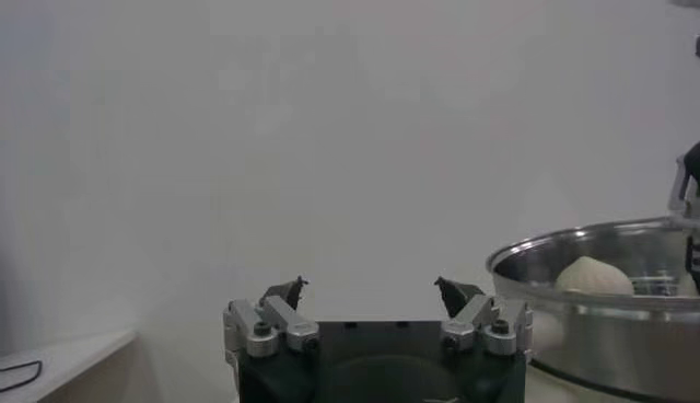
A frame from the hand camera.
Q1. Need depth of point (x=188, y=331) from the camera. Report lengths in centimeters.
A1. Estimated at 66.5 cm.

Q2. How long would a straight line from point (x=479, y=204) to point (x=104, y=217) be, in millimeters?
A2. Best guess: 666 mm.

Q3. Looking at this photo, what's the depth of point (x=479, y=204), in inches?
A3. It's about 24.4 in away.

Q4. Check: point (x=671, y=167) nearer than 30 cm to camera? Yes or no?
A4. No

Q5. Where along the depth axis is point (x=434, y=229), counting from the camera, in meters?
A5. 0.629 m.

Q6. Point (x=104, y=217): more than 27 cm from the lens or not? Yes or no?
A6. Yes

